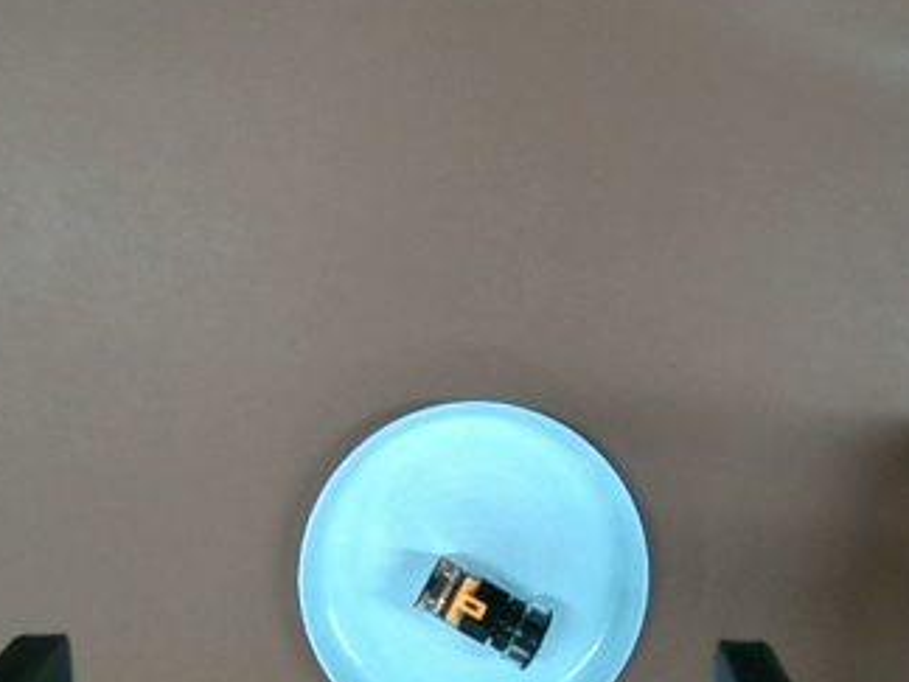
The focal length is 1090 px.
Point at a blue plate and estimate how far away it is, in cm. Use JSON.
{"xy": [396, 517], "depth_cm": 58.9}
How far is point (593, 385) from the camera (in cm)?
60.2
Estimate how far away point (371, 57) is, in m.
0.601
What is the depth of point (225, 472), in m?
0.589
